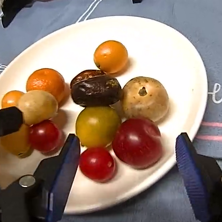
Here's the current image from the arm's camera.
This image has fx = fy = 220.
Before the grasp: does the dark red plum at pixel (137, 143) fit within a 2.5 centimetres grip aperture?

nope

